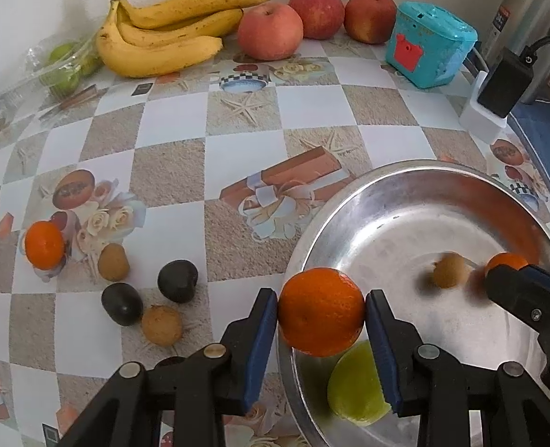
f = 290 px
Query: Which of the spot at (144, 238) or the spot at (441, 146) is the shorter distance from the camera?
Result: The spot at (144, 238).
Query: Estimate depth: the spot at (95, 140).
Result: Roughly 24.0 centimetres.
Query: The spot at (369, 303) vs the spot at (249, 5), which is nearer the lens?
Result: The spot at (369, 303).
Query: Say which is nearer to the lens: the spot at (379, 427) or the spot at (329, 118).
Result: The spot at (379, 427).
